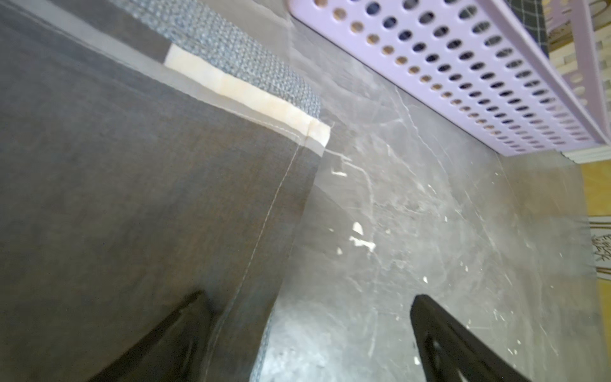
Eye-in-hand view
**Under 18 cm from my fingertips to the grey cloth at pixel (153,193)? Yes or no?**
Yes

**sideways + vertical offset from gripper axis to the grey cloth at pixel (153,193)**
Left 6.8 cm and up 4.3 cm

